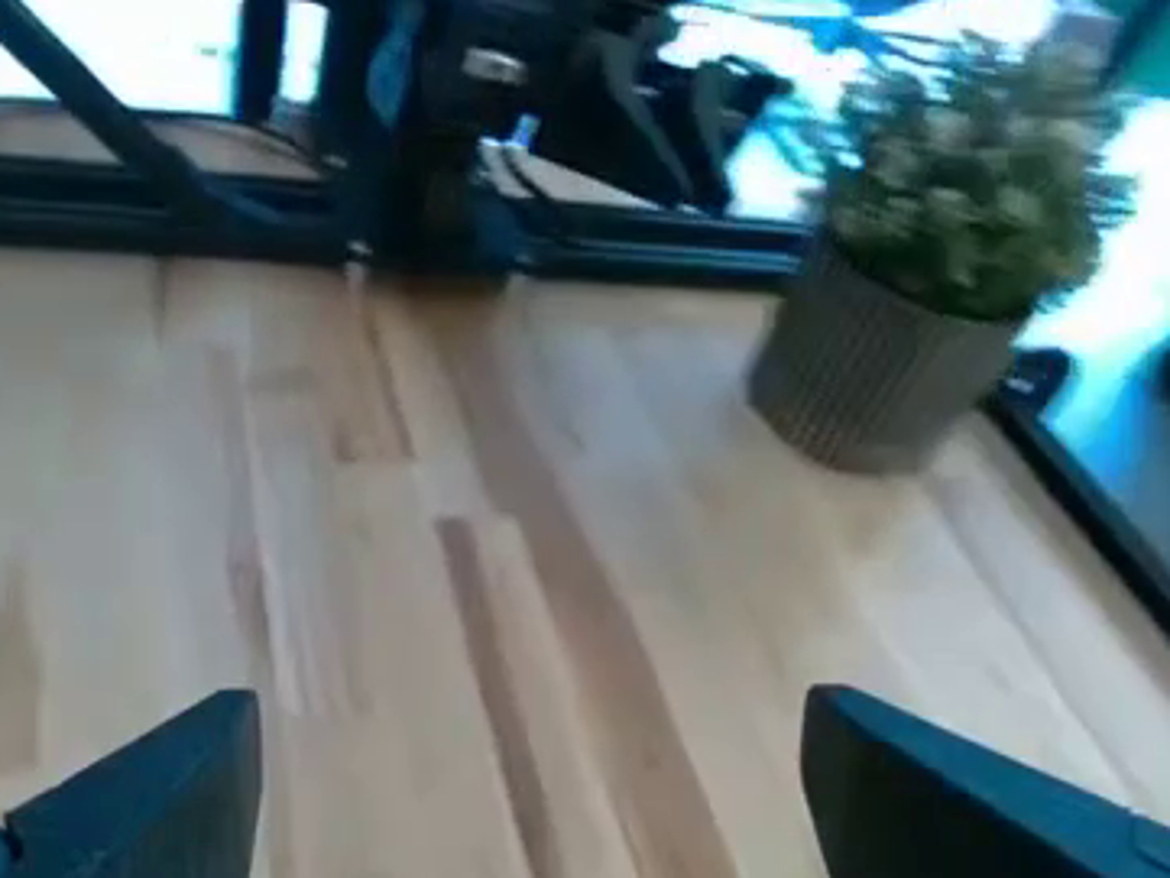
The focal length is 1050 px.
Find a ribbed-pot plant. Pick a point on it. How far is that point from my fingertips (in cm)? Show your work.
Where the fingertips would meet: at (546, 729), depth ≈ 10.9 cm
Ribbed-pot plant: at (977, 196), depth ≈ 50.4 cm
Forward = object depth − fingertip depth = 50.4 − 10.9 = 39.5 cm
Right of the fingertips ≈ 24.7 cm
Down from the fingertips ≈ -19.0 cm
Straight-line distance = √(forward² + right² + down²) = √(39.5² + 24.7² + (-19.0)²) = 50.3 cm
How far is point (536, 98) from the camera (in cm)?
46.6
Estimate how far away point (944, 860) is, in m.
0.08
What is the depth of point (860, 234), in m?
0.54
